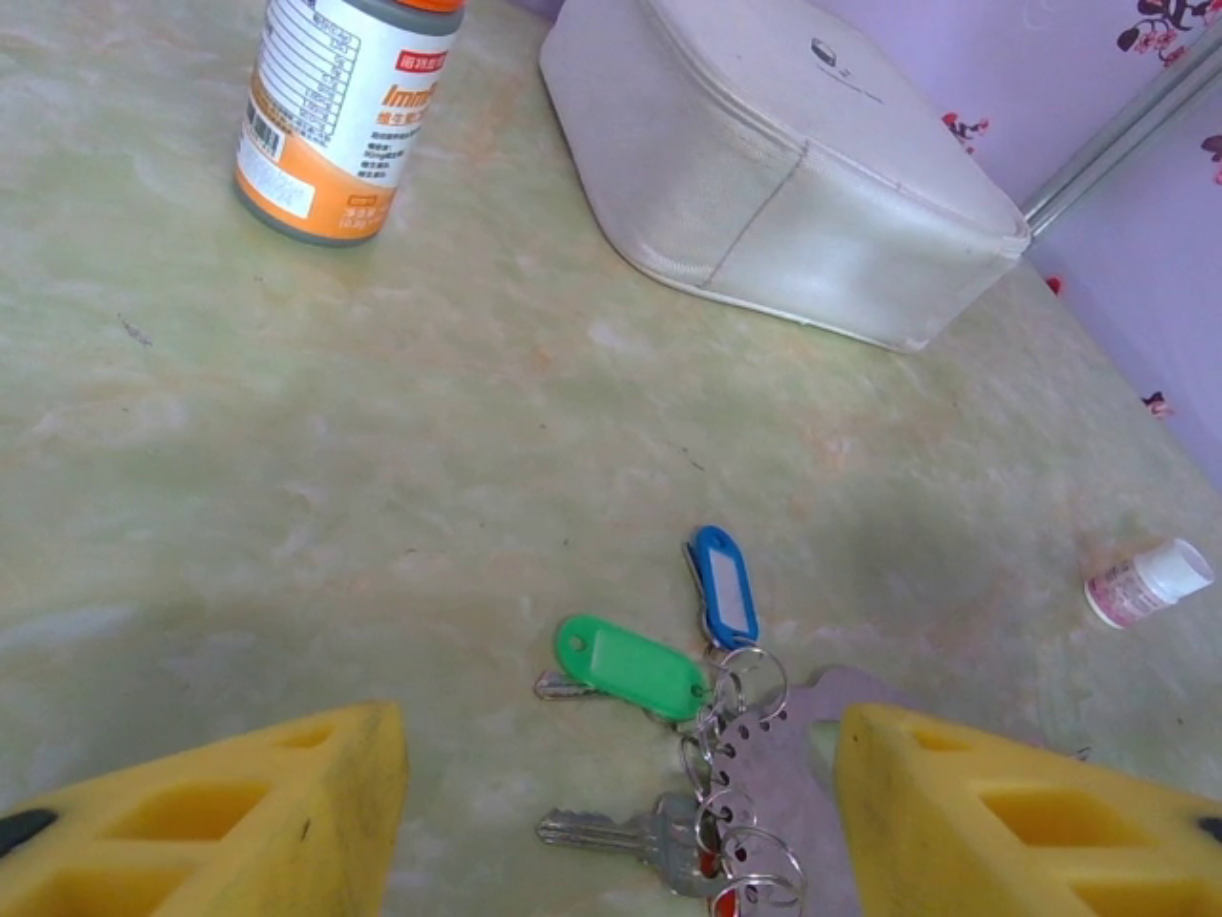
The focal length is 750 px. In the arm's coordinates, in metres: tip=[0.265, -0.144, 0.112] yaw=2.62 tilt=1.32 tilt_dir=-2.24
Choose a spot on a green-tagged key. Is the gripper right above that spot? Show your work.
Green-tagged key: at (631, 667)
Spot straight below the gripper: (386, 883)
Gap right in the image ~ 0.054 m
Gap up in the image ~ 0.062 m
Image right, in the arm's axes = (cos(yaw), sin(yaw)) = (cos(2.62), sin(2.62)) = (-0.867, 0.498)
Image up, in the arm's axes = (-sin(yaw), cos(yaw)) = (-0.498, -0.867)
Move = gap right * image right + gap up * image up = 0.054 * (-0.867, 0.498) + 0.062 * (-0.498, -0.867) = (-0.078, -0.027) m
Goal = tip + move = (0.265, -0.144) + (-0.078, -0.027) = (0.187, -0.171) m
Distance to move = sqrt((-0.078)**2 + (-0.027)**2) = 0.083 m
Lined up (within 0.02 m)? 0.083 >= 0.02, so no
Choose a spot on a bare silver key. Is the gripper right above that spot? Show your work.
Bare silver key: at (623, 831)
Spot straight below the gripper: (386, 883)
Gap right in the image ~ 0.058 m
Gap up in the image ~ 0.020 m
Image right, in the arm's axes = (cos(yaw), sin(yaw)) = (cos(2.62), sin(2.62)) = (-0.867, 0.498)
Image up, in the arm's axes = (-sin(yaw), cos(yaw)) = (-0.498, -0.867)
Move = gap right * image right + gap up * image up = 0.058 * (-0.867, 0.498) + 0.020 * (-0.498, -0.867) = (-0.060, 0.012) m
Goal = tip + move = (0.265, -0.144) + (-0.060, 0.012) = (0.205, -0.132) m
Distance to move = sqrt((-0.060)**2 + 0.012**2) = 0.061 m
Lined up (within 0.02 m)? 0.061 >= 0.02, so no
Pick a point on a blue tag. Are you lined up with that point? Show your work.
Blue tag: at (722, 583)
Spot straight below the gripper: (386, 883)
Gap right in the image ~ 0.090 m
Gap up in the image ~ 0.104 m
Image right, in the arm's axes = (cos(yaw), sin(yaw)) = (cos(2.62), sin(2.62)) = (-0.867, 0.498)
Image up, in the arm's axes = (-sin(yaw), cos(yaw)) = (-0.498, -0.867)
Move = gap right * image right + gap up * image up = 0.090 * (-0.867, 0.498) + 0.104 * (-0.498, -0.867) = (-0.130, -0.045) m
Goal = tip + move = (0.265, -0.144) + (-0.130, -0.045) = (0.135, -0.189) m
Distance to move = sqrt((-0.130)**2 + (-0.045)**2) = 0.138 m
Lined up (within 0.02 m)? 0.138 >= 0.02, so no
